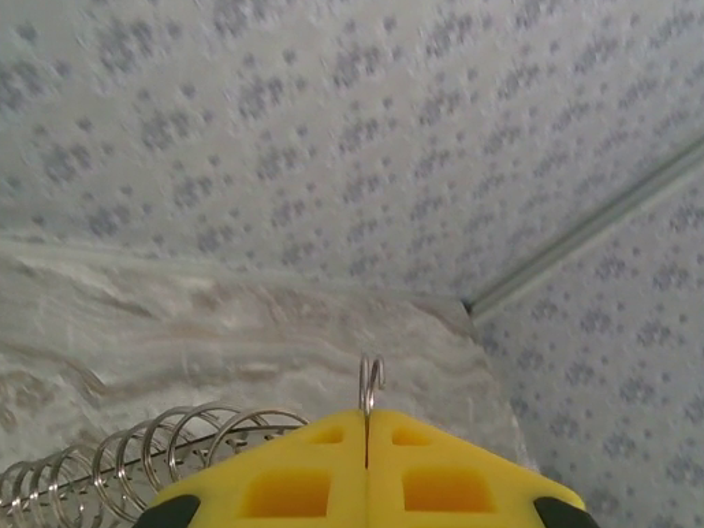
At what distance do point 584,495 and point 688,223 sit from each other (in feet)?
1.43

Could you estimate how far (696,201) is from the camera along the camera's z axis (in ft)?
2.46

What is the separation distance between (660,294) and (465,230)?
0.30 m

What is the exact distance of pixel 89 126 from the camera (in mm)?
432

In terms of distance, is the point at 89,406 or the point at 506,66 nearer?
the point at 89,406

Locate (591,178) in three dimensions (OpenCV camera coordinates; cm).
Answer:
(34.3, -12.3, 75.8)

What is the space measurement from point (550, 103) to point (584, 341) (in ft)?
1.41

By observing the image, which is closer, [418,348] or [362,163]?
[362,163]

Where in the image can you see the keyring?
(372, 385)

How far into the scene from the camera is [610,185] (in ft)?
2.60

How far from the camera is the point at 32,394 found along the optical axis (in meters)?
0.43

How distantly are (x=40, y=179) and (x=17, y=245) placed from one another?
74mm

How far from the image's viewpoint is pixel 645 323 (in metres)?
0.79

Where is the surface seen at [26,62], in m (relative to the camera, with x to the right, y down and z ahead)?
(-0.230, -0.142, 0.371)

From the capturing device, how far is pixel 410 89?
0.51 m

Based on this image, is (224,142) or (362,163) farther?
(362,163)

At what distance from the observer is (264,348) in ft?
2.00

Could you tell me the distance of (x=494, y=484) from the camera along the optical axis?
0.221ft
